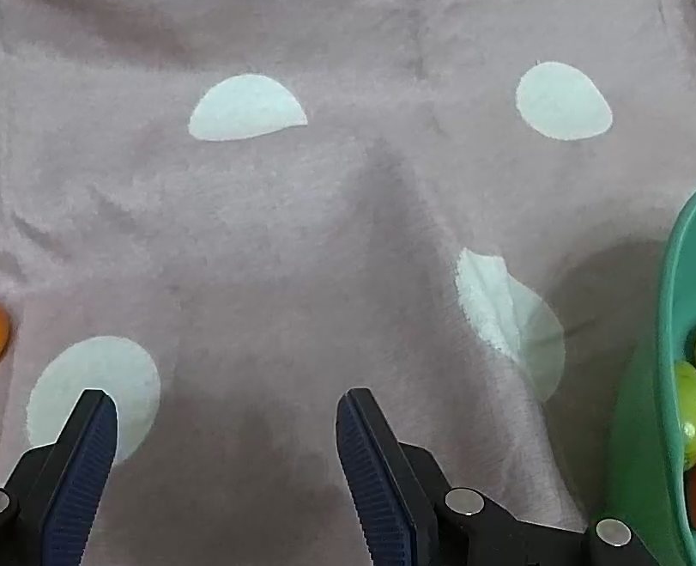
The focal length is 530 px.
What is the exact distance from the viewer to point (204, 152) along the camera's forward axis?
261 millimetres

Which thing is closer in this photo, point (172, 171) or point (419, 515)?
point (419, 515)

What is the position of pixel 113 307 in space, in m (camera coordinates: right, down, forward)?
(-0.114, 0.013, 0.242)

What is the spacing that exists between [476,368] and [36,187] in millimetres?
236

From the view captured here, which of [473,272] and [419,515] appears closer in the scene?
[419,515]

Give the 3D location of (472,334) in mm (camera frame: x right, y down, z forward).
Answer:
(43, 18, 180)

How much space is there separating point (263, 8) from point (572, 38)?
21.2cm

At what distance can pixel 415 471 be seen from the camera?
9.4 cm

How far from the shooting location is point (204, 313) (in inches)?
9.19

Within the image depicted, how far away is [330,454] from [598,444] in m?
0.103

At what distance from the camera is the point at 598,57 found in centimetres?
31.7

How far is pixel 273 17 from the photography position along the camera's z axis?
277 mm

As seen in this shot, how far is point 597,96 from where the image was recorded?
31.2 cm

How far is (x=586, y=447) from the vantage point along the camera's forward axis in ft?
0.587

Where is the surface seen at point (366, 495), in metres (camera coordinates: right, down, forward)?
(0.005, 0.041, 0.098)

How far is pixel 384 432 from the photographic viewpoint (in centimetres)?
10.4

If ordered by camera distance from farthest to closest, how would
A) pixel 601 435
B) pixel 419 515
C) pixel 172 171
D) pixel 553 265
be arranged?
pixel 172 171
pixel 553 265
pixel 601 435
pixel 419 515

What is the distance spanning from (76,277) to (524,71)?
30.4 cm

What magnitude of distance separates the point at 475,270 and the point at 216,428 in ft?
0.386

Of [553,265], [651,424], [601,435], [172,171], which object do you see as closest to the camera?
[651,424]

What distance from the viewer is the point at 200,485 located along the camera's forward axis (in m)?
0.184

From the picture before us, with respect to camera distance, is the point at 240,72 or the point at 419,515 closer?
the point at 419,515

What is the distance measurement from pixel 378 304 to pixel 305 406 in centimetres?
5.1
